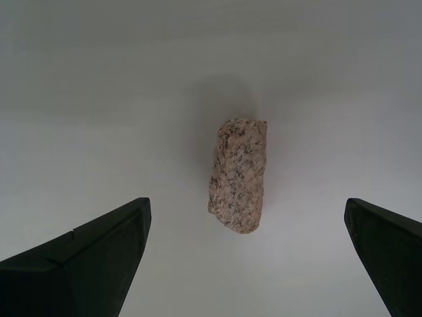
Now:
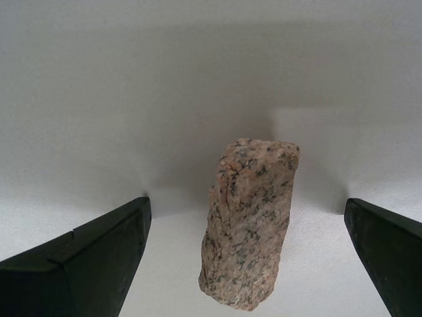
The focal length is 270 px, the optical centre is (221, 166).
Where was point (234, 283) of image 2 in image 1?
[230, 208]
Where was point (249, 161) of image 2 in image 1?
[235, 129]
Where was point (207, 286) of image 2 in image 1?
[213, 207]
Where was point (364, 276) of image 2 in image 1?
[325, 220]
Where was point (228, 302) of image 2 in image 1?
[226, 221]
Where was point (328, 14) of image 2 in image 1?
[286, 39]
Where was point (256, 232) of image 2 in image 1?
[241, 173]
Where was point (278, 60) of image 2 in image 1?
[255, 69]
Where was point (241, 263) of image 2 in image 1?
[233, 193]
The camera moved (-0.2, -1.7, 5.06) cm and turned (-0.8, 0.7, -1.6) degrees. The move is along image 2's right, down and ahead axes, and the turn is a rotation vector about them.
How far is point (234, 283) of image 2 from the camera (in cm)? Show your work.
Match in image 1: (230, 208)
Lens distortion: small
With the camera's turn undone = (230, 208) rotated by (0.8, -0.7, 1.6) degrees = (226, 204)
Disparity in y = 204 − 283 = -79 px
Pixels from centre = 204 − 166 = 38 px
Depth = (focal length × move down − pixels from centre × move ahead) ÷ disparity = (270 × (-1.7) − 38 × 5.06) ÷ (-79) = (-459 − 192.28) ÷ (-79) = -651.28 ÷ (-79) = 8.2 cm
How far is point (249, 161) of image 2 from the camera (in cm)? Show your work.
Match in image 1: (235, 129)
Lens distortion: small
With the camera's turn undone = (235, 129) rotated by (0.8, -0.7, 1.6) degrees = (233, 126)
Disparity in y = 126 − 161 = -35 px
Pixels from centre = 126 − 166 = -40 px
Depth = (focal length × move down − pixels from centre × move ahead) ÷ disparity = (270 × (-1.7) − (-40) × 5.06) ÷ (-35) = (-459 − (-202.4)) ÷ (-35) = -256.6 ÷ (-35) = 7.3 cm
